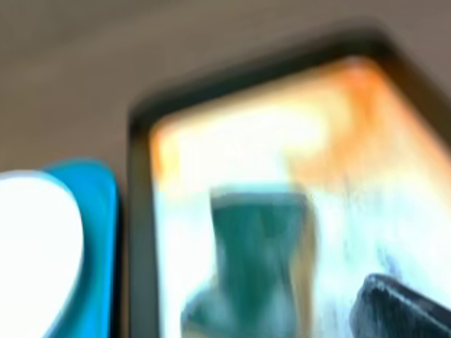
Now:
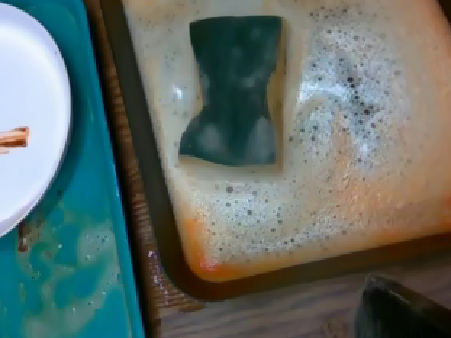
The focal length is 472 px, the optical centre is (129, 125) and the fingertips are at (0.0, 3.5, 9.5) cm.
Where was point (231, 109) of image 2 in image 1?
[246, 282]
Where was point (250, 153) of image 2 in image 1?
[263, 327]
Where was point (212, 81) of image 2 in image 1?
[228, 251]
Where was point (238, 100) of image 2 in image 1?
[255, 272]
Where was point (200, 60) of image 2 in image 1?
[218, 231]
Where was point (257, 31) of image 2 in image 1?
[281, 209]
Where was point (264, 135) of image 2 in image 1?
[283, 313]
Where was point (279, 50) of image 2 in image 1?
[304, 230]
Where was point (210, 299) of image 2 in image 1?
out of view
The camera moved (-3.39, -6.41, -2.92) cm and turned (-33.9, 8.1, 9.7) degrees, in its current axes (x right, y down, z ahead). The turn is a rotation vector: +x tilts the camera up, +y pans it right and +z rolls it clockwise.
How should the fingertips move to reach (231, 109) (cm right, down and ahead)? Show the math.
Match in image 1: (246, 282)
Lens distortion: small
Corrected for the turn = (246, 282) rotated by (33.9, -8.1, -9.7) degrees = (175, -21)
Shift in y = -21 - 109 = -130 px
Pixels from centre = -21 - 125 = -146 px
Depth = (focal length · move down - pixels from centre · move ahead) / shift = (472 · (-6.41) - (-146) · (-2.92)) / (-130) = (-3025.52 - 426.32) / (-130) = -3451.84 / (-130) = 26.6 cm
Right of the camera = (x - centre x) · depth / focal length = (231 - 129) · 26.6 / 472 = 5.7 cm
Down from the camera = (y - centre y) · depth / focal length = (109 - 125) · 26.6 / 472 = -0.9 cm
From the fingertips = (right, down, depth) - fingertips = (5.7, -0.9, 26.6) - (0.0, 3.5, 9.5) = (5.7, -4.4, 17.1) cm
Would closing now pinch that exact spot? no
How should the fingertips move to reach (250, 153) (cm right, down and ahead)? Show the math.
Match in image 1: (263, 327)
Lens distortion: small
Corrected for the turn = (263, 327) rotated by (33.9, -8.1, -9.7) degrees = (193, 17)
Shift in y = 17 - 153 = -136 px
Pixels from centre = 17 - 125 = -108 px
Depth = (focal length · move down - pixels from centre · move ahead) / shift = (472 · (-6.41) - (-108) · (-2.92)) / (-136) = (-3025.52 - 315.36) / (-136) = -3340.88 / (-136) = 24.6 cm
Right of the camera = (x - centre x) · depth / focal length = (250 - 129) · 24.6 / 472 = 6.3 cm
Down from the camera = (y - centre y) · depth / focal length = (153 - 125) · 24.6 / 472 = 1.5 cm
From the fingertips = (right, down, depth) - fingertips = (6.3, 1.5, 24.6) - (0.0, 3.5, 9.5) = (6.3, -2.0, 15.1) cm
Would closing now pinch that exact spot? no
